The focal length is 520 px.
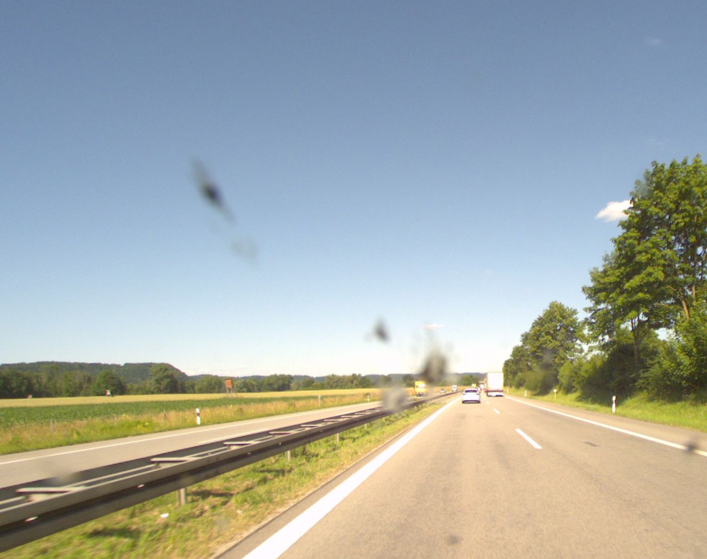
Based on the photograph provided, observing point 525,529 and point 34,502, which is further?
point 525,529

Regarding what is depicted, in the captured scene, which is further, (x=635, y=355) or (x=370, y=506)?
(x=635, y=355)

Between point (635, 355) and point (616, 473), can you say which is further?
point (635, 355)

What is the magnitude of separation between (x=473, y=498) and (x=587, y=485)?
193 cm

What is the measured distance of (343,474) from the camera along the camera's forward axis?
8982mm

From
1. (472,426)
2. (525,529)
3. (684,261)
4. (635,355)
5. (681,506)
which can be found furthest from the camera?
(635,355)

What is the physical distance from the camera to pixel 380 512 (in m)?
5.99

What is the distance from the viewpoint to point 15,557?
481 cm

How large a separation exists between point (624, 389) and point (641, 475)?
3238 centimetres

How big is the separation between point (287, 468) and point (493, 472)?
147 inches

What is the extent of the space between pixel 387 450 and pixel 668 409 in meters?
20.2

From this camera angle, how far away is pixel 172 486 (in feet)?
19.5

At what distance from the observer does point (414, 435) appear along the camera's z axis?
51.9 ft

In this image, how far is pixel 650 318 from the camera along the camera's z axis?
28.9 m

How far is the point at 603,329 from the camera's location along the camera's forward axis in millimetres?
38349

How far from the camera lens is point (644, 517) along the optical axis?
16.3 ft

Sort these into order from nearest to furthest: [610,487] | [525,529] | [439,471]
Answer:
[525,529] < [610,487] < [439,471]

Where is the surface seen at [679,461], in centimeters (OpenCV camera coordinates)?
(639, 342, 876)

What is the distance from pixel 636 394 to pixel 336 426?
93.0 ft

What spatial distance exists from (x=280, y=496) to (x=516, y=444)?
7.72 m

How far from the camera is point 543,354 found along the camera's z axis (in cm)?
6851

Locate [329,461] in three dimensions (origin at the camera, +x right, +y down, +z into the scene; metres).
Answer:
(-0.46, 3.59, 10.30)

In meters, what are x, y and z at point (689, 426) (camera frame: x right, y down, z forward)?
(12.29, 5.11, 16.50)
